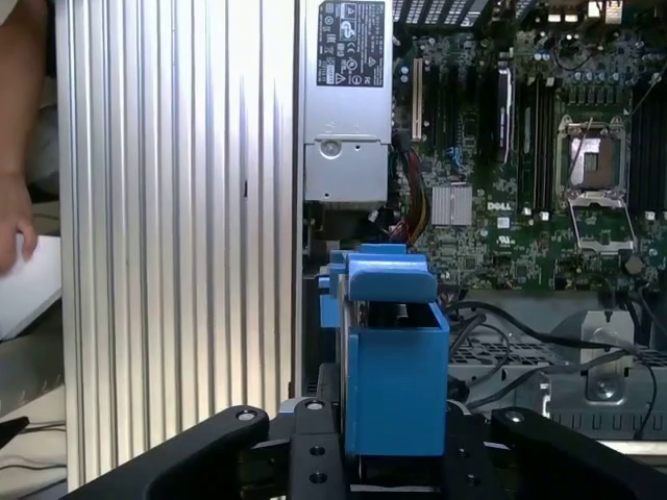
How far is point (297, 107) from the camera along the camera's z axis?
316 mm

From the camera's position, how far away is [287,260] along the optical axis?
0.488 metres

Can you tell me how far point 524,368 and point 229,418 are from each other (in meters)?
0.350

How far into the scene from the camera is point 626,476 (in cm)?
7.7

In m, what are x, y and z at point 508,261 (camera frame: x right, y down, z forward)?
(0.195, 0.007, 0.459)

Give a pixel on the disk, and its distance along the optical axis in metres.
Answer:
(391, 365), 0.092 metres

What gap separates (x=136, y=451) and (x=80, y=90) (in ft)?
1.395

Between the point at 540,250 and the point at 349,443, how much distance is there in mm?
433

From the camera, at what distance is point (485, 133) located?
1.413 feet

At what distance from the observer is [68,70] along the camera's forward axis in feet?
1.553

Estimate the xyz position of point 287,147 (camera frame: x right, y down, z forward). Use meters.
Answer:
(-0.053, -0.126, 0.479)

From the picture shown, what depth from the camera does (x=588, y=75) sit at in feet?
1.446

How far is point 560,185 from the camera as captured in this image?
45.2 centimetres

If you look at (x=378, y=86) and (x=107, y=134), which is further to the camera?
(x=107, y=134)

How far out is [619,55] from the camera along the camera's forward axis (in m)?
0.448

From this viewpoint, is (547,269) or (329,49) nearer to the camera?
(329,49)

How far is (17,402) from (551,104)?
67.6 centimetres

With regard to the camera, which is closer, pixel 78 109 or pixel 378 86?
pixel 378 86
